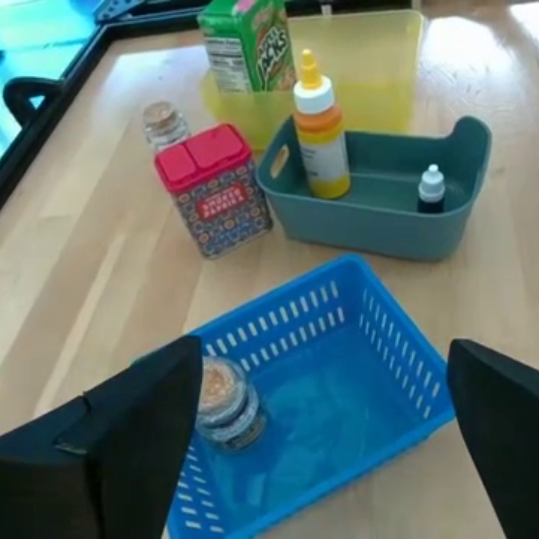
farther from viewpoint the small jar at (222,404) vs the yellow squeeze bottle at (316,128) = yellow squeeze bottle
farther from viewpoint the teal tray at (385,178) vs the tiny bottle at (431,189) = teal tray
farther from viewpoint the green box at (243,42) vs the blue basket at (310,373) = green box
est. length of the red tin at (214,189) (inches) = 3
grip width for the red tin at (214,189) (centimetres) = 6
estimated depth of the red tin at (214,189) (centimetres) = 35
